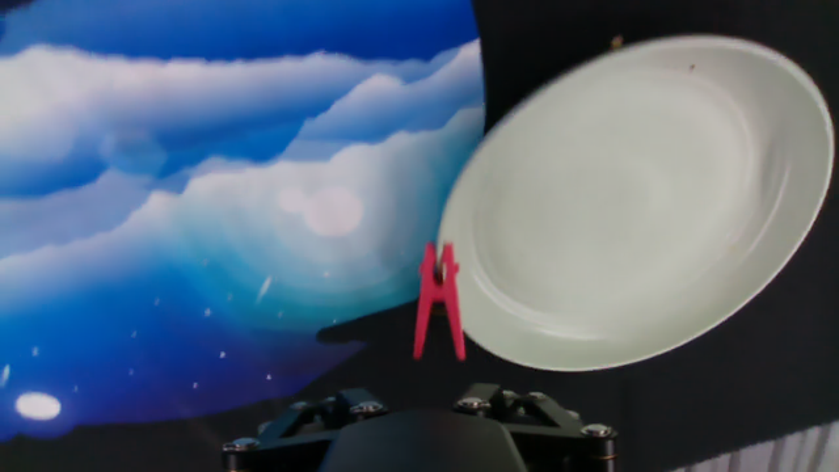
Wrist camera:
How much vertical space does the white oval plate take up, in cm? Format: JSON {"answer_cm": 3.0}
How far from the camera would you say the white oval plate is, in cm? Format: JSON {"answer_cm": 31.5}
